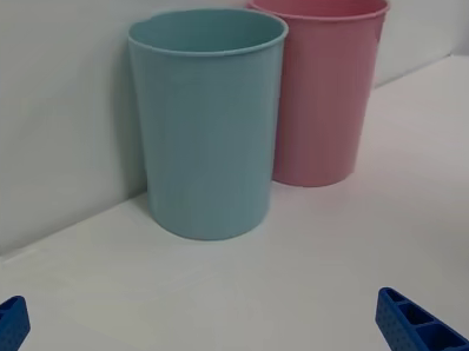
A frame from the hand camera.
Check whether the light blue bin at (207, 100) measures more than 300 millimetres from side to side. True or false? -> false
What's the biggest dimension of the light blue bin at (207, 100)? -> Maybe 263 millimetres.
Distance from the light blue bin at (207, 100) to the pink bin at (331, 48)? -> approx 168 millimetres
